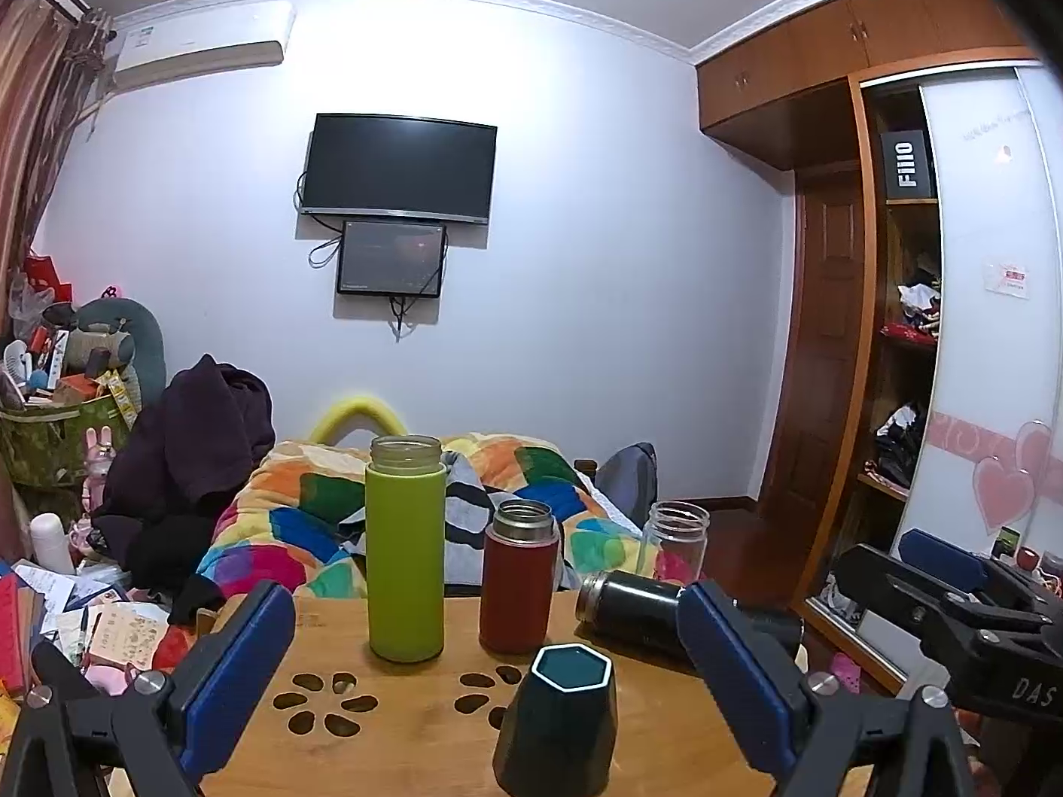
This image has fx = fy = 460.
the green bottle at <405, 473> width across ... 6 centimetres
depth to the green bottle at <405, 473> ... 32 centimetres
